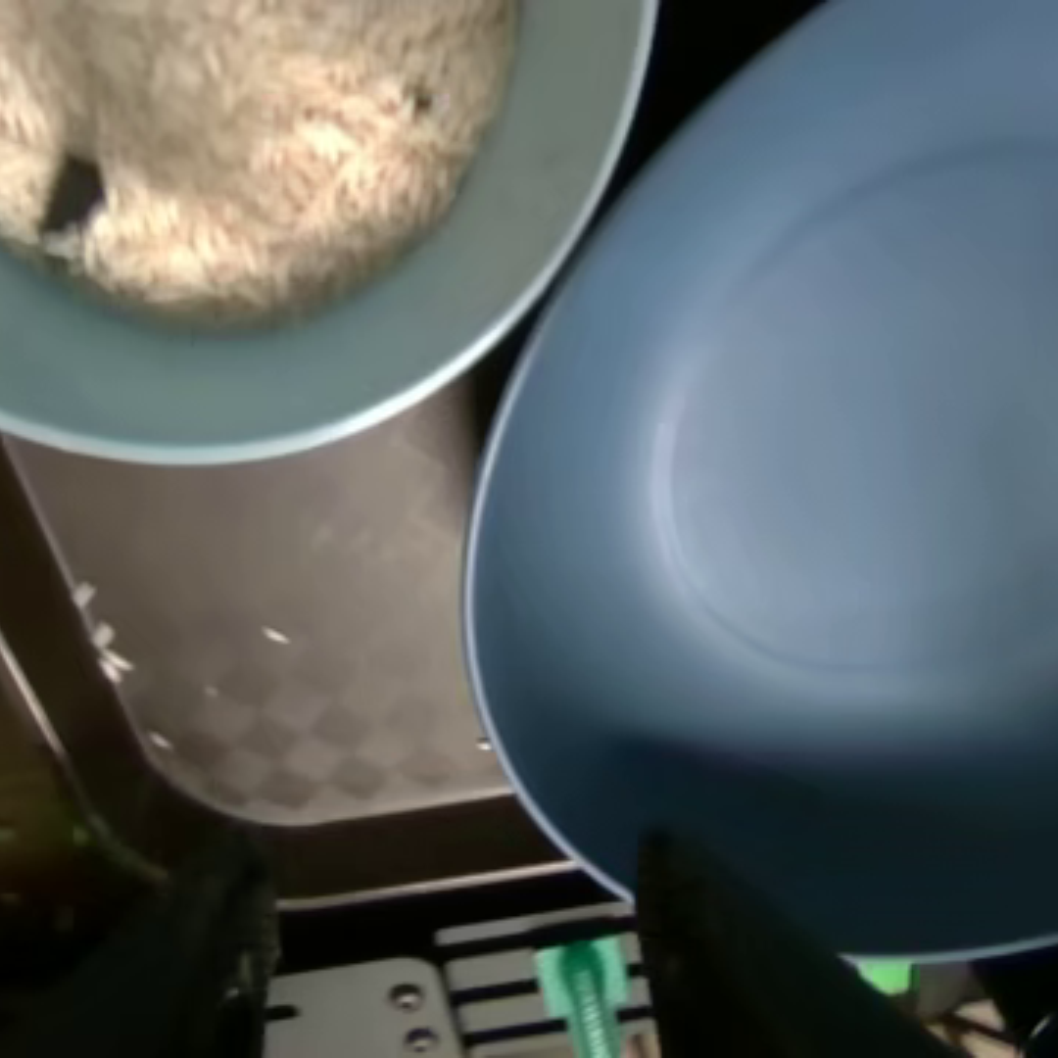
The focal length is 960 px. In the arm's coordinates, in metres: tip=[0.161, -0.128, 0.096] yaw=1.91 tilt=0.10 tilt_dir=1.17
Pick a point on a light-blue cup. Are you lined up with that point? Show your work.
Light-blue cup: pixel (119, 386)
Where the gripper would land: (413, 432)
Gap right in the picture ≈ -0.045 m
Gap up in the picture ≈ 0.022 m
Picture right, in the arm's axes = (cos(yaw), sin(yaw)) = (cos(1.91), sin(1.91)) = (-0.333, 0.943)
Picture up, in the arm's axes = (-sin(yaw), cos(yaw)) = (-0.943, -0.333)
Move = gap right × picture right + gap up × picture up = -0.045 × (-0.333, 0.943) + 0.022 × (-0.943, -0.333) = (-0.006, -0.050) m
New position = tip + move = (0.161, -0.128) + (-0.006, -0.050) = (0.155, -0.178) m
Length of the move = √((-0.006)² + (-0.050)²) = 0.050 m
Lined up (within 0.02 m)? 0.050 ≥ 0.02, so no
